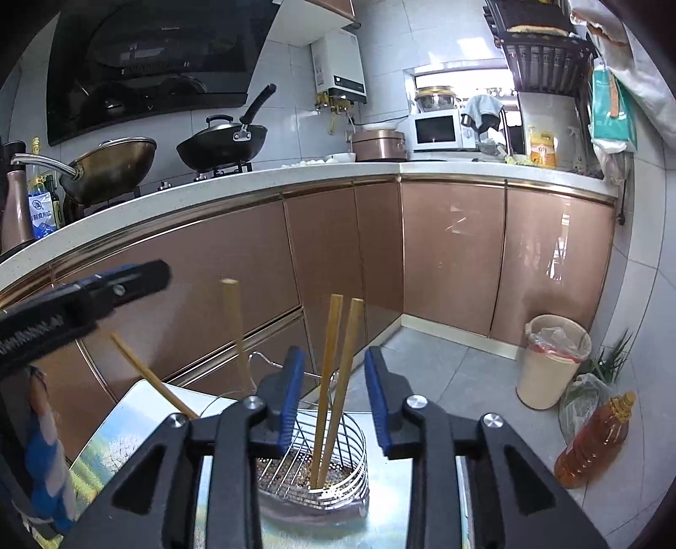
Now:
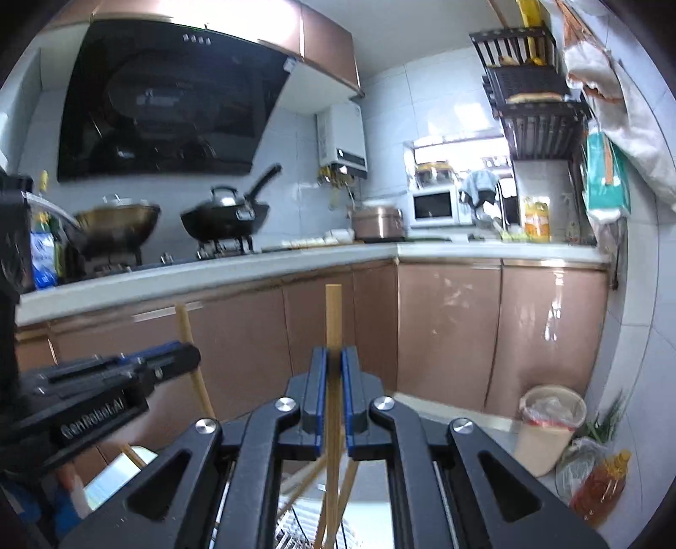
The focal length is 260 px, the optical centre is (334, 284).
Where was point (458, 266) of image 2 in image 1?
[462, 184]
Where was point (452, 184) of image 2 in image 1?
[455, 108]
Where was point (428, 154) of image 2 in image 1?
[429, 80]
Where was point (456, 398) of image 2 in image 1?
[463, 320]
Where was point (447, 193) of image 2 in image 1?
[449, 117]
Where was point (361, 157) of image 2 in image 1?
[360, 83]
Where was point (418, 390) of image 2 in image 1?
[425, 312]
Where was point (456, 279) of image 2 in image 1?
[460, 198]
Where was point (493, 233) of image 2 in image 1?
[497, 158]
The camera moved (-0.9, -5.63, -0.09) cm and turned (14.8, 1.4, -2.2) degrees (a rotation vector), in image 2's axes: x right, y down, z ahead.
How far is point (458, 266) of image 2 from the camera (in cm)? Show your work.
Match in image 1: (462, 184)
Lens distortion: too large to triangulate
Estimated depth ≈ 89.1 cm
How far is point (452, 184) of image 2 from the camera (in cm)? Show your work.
Match in image 1: (455, 108)
Lens distortion: too large to triangulate
Estimated depth ≈ 131.8 cm
